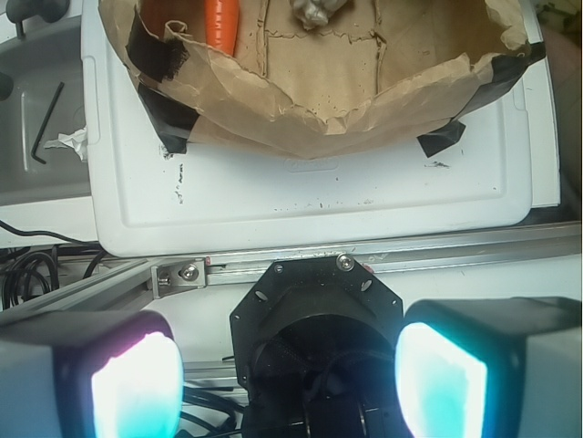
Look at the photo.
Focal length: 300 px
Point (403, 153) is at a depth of 27 cm.
